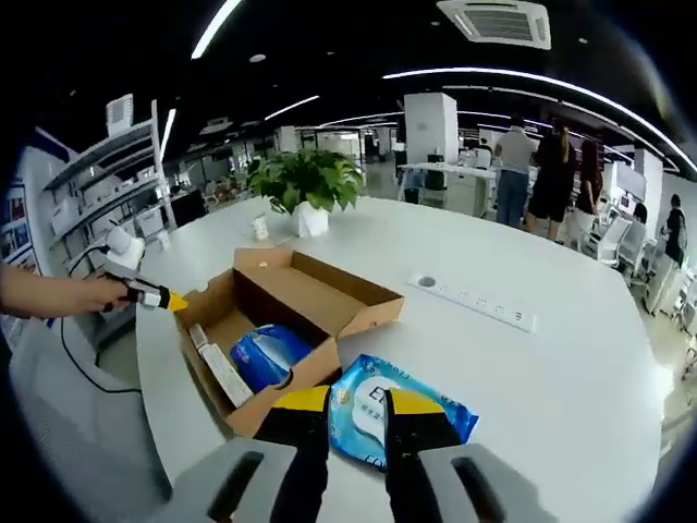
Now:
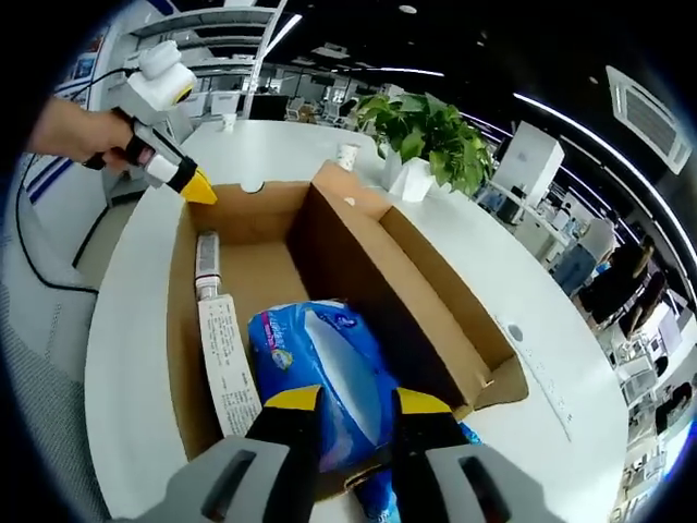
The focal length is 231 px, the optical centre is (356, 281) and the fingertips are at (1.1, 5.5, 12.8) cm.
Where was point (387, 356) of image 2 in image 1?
[299, 336]
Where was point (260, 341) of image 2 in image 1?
[236, 356]
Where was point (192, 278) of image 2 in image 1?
[195, 350]
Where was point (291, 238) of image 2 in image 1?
[240, 304]
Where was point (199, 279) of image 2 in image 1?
[199, 348]
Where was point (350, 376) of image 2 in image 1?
[279, 351]
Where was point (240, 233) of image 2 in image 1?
[210, 316]
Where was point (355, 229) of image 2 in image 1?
[267, 285]
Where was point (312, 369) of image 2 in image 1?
[260, 357]
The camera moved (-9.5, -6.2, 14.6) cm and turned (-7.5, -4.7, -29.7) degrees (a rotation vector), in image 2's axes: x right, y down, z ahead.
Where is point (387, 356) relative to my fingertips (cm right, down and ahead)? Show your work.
In image 1: (299, 336)
Lens distortion: too large to triangulate
Depth ≈ 16.5 cm
Right of the camera ≈ 2.3 cm
Down from the camera ≈ 5.6 cm
From the fingertips = (right, down, depth) - fingertips = (2.3, 5.6, 16.5) - (1.1, 5.5, 12.8) = (1.2, 0.1, 3.7) cm
Is that point where the fingertips would close? no
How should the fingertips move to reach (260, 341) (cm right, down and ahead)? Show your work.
In image 1: (236, 356)
Lens distortion: significant, but it mostly cancels in the depth
With the camera's turn undone = (236, 356) rotated by (7.5, 4.7, 29.7) degrees = (248, 263)
Shift in y = 263 - 341 = -78 px
Pixels from centre = 263 - 281 = -18 px
Depth = (focal length · move down - pixels from centre · move ahead) / shift = (231 · (-6.2) - (-18) · 14.6) / (-78) = (-1432.2 - (-262.8)) / (-78) = -1169.4 / (-78) = 15.0 cm
Right of the camera ≈ -6.8 cm
Down from the camera ≈ 4.3 cm
From the fingertips = (right, down, depth) - fingertips = (-6.8, 4.3, 15.0) - (1.1, 5.5, 12.8) = (-7.9, -1.2, 2.2) cm
Is that point where the fingertips would close? no
